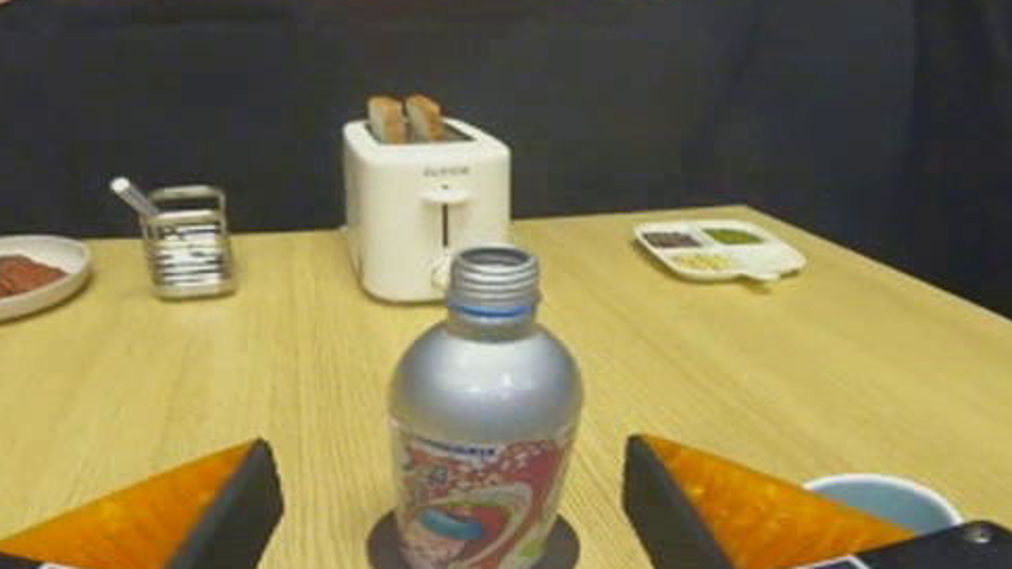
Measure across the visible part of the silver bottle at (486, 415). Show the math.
Actual size ≈ 6.2 cm
Endpoints: (390, 415), (582, 415)
Apparent size = 582 − 390 = 192 px
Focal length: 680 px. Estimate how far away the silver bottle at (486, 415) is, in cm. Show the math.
Distance from the camera = focal length × actual size / apparent size = 680 × 6.2 / 192 = 22.0 cm
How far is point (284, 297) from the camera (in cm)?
54.3
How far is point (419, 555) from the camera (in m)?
0.24
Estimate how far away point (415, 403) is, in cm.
20.8
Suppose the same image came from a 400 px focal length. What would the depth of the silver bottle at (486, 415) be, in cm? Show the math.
Distance from the camera = focal length × actual size / apparent size = 400 × 6.2 / 192 = 12.9 cm
